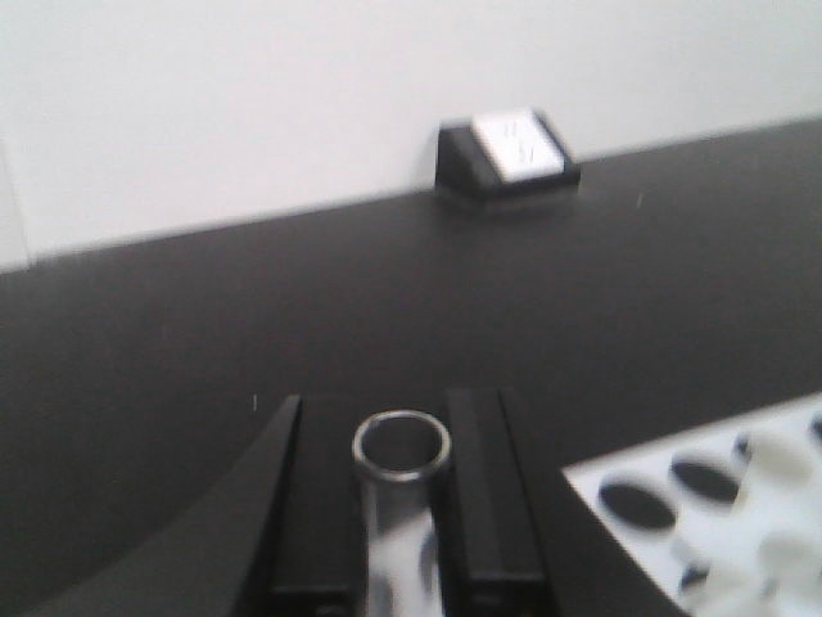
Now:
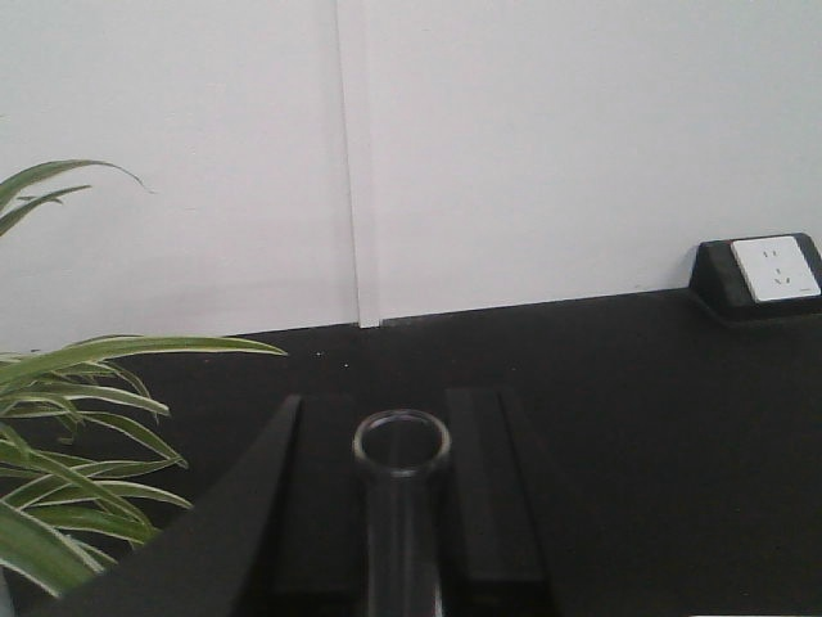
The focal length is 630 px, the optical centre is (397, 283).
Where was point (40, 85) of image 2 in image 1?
out of view
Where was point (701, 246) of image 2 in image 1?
[442, 128]
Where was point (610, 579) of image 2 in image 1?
on the gripper
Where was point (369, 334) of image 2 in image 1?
[14, 282]
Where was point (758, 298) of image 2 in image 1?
[505, 180]
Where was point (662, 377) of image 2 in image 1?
[423, 265]
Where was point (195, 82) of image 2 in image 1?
out of view
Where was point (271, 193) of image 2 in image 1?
out of view
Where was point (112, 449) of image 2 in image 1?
out of view
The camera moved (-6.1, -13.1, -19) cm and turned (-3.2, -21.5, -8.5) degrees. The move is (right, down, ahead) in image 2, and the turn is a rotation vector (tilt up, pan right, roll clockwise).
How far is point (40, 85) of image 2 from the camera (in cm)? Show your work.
In image 1: out of view, so can't triangulate
Estimated depth ~ 61.4 cm
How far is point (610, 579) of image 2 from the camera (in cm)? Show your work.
In image 1: it moves with the camera, so can't triangulate
Estimated depth ~ 7.0 cm
